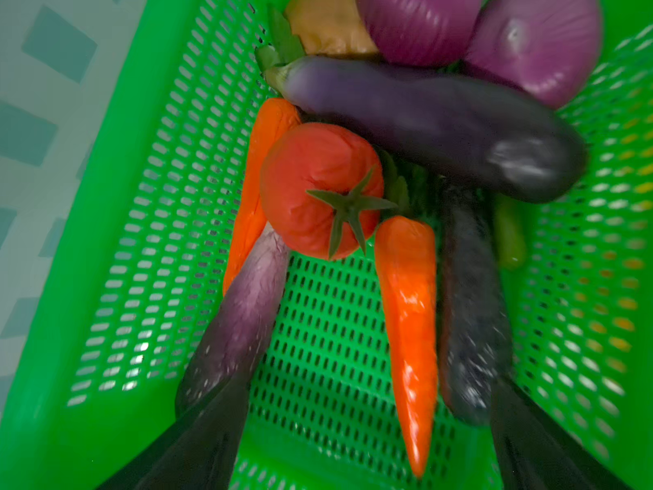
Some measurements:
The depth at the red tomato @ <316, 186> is 5.5 inches.
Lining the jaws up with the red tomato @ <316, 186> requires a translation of 0.9 inches left and 1.8 inches up.
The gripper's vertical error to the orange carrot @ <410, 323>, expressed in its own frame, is 1.1 inches down.
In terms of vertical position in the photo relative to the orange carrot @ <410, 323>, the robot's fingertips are further down.
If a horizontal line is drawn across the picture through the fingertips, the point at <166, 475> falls below it.
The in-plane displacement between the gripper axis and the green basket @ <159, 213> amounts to 4.7 inches left and 1.1 inches up.
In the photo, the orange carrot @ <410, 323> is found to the right of the gripper.
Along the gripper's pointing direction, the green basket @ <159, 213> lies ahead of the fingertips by 3.5 inches.
